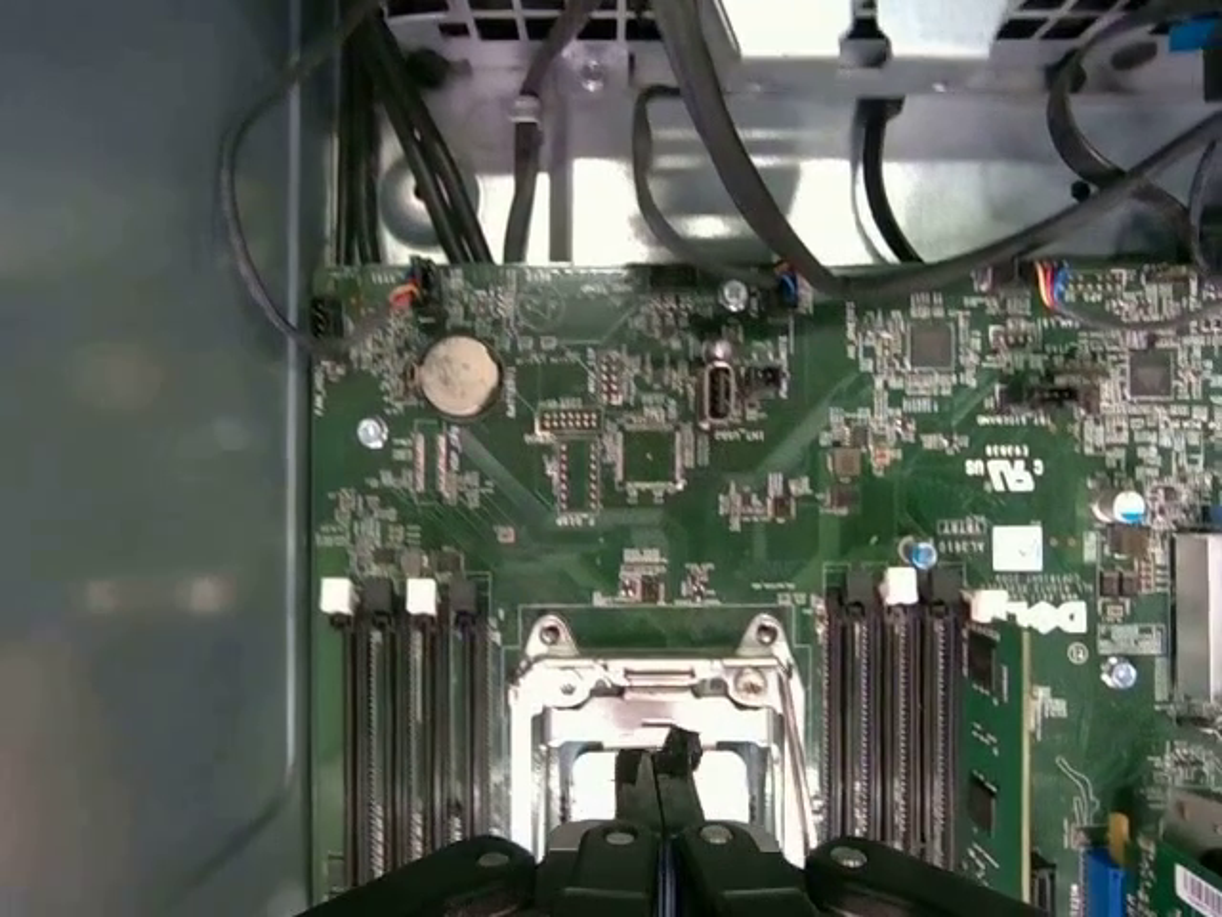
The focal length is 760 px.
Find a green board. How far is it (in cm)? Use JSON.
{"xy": [652, 467], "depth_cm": 20.0}
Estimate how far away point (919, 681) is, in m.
0.19
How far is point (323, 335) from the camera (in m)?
0.19
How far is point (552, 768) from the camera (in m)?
0.19
